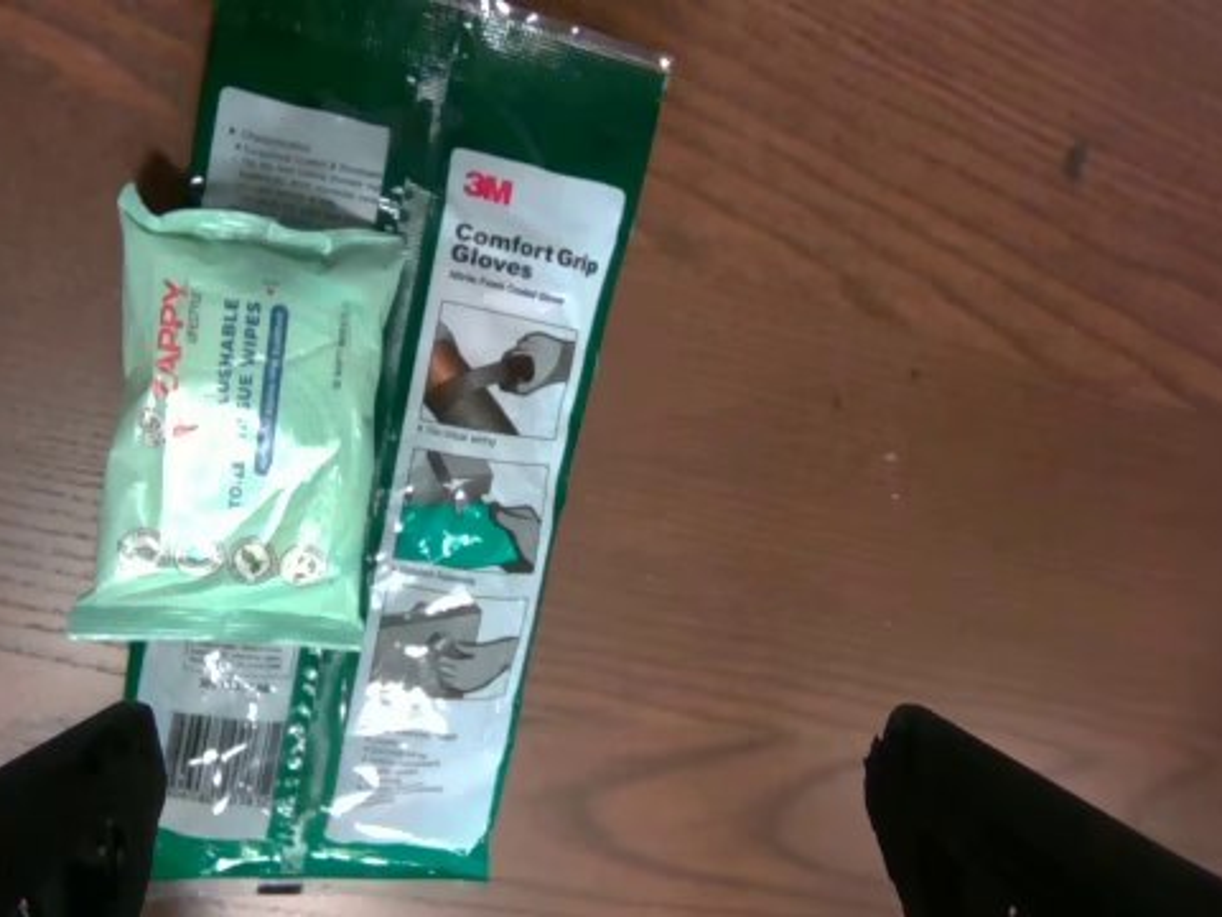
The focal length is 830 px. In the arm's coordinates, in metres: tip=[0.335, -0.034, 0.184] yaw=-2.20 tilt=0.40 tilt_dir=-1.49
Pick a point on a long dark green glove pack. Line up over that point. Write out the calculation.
Long dark green glove pack: at (439, 123)
Where the gripper would land: (345, 470)
Error right in the picture ≈ 0.032 m
Error up in the picture ≈ 0.102 m
Picture right, in the arm's axes = (cos(yaw), sin(yaw)) = (cos(-2.20), sin(-2.20)) = (-0.589, -0.808)
Picture up, in the arm's axes = (-sin(yaw), cos(yaw)) = (0.808, -0.589)
Move = error right * picture right + error up * picture up = 0.032 * (-0.589, -0.808) + 0.102 * (0.808, -0.589) = (0.064, -0.086) m
New position = tip + move = (0.335, -0.034) + (0.064, -0.086) = (0.399, -0.120) m
Length of the move = sqrt(0.064^2 + (-0.086)^2) = 0.107 m
Lined up before the move (within 0.02 m)? 0.107 >= 0.02, so no
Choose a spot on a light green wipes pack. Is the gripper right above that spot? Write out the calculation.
Light green wipes pack: at (258, 296)
Where the gripper would land: (345, 470)
Error right in the picture ≈ -0.023 m
Error up in the picture ≈ 0.050 m
Picture right, in the arm's axes = (cos(yaw), sin(yaw)) = (cos(-2.20), sin(-2.20)) = (-0.589, -0.808)
Picture up, in the arm's axes = (-sin(yaw), cos(yaw)) = (0.808, -0.589)
Move = error right * picture right + error up * picture up = -0.023 * (-0.589, -0.808) + 0.050 * (0.808, -0.589) = (0.054, -0.011) m
New position = tip + move = (0.335, -0.034) + (0.054, -0.011) = (0.389, -0.045) m
Length of the move = sqrt(0.054^2 + (-0.011)^2) = 0.055 m
Lined up (within 0.02 m)? 0.055 >= 0.02, so no
